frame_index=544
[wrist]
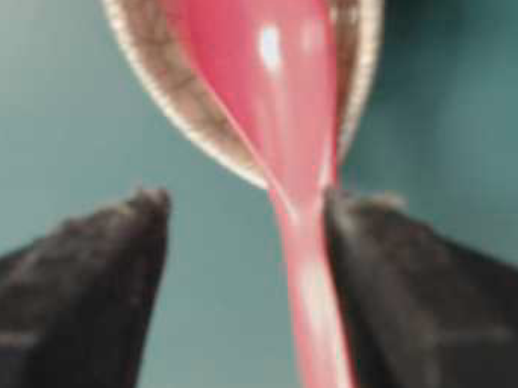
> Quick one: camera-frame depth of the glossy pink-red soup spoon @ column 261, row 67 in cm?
About 21 cm.
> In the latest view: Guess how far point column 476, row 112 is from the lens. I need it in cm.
About 23 cm.
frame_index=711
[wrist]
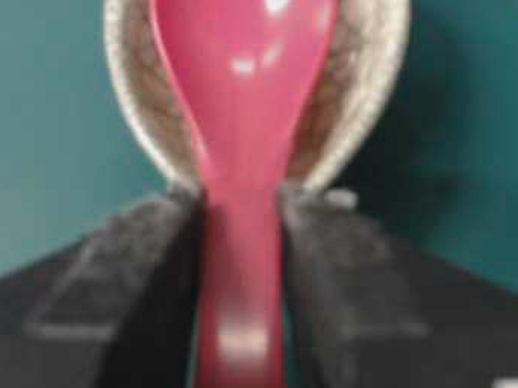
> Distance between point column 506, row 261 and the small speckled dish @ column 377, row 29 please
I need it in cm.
About 5 cm.
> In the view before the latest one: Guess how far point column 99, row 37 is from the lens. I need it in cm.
About 25 cm.
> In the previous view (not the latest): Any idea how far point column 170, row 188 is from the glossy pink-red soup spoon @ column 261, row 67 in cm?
About 5 cm.
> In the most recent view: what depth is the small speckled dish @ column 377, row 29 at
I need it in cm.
About 20 cm.
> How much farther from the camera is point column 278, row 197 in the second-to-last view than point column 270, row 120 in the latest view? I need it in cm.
3 cm.
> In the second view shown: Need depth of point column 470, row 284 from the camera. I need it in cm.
About 11 cm.
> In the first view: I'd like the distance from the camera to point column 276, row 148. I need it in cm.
About 21 cm.
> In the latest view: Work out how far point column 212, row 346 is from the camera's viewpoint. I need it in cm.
About 16 cm.
